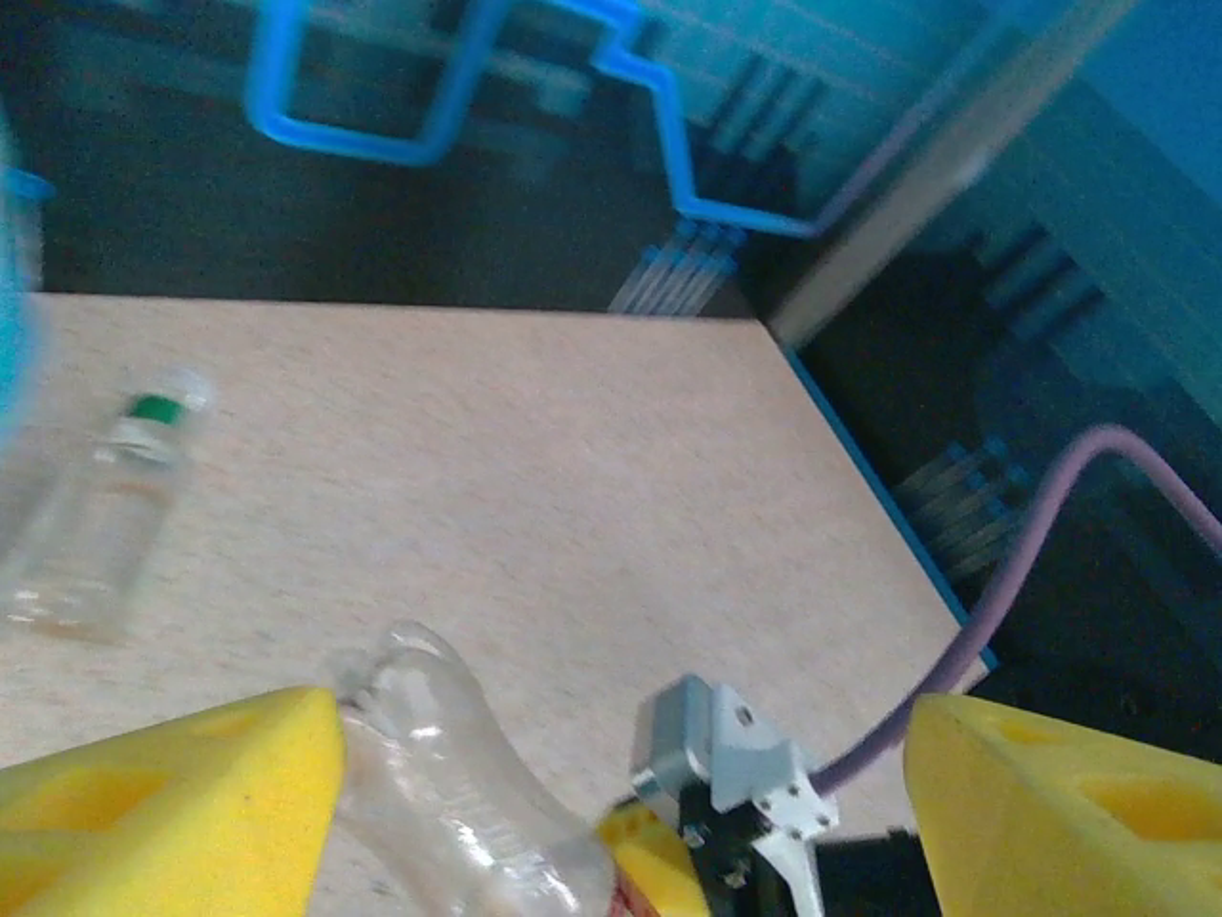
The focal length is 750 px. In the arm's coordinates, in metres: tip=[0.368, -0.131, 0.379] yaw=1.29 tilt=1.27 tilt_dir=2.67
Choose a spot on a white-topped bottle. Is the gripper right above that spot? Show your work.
White-topped bottle: pixel (86, 543)
Spot straight below the gripper: below the image
Offset right in the image ≈ -0.129 m
Offset up in the image ≈ 0.184 m
Image right, in the arm's axes = (cos(yaw), sin(yaw)) = (cos(1.29), sin(1.29)) = (0.277, 0.961)
Image up, in the arm's axes = (-sin(yaw), cos(yaw)) = (-0.961, 0.277)
Move = offset right · image right + offset up · image up = -0.129 · (0.277, 0.961) + 0.184 · (-0.961, 0.277) = (-0.213, -0.073) m
New position = tip + move = (0.368, -0.131) + (-0.213, -0.073) = (0.155, -0.204) m
Length of the move = √((-0.213)² + (-0.073)²) = 0.225 m
Lined up (within 0.02 m)? 0.225 ≥ 0.02, so no
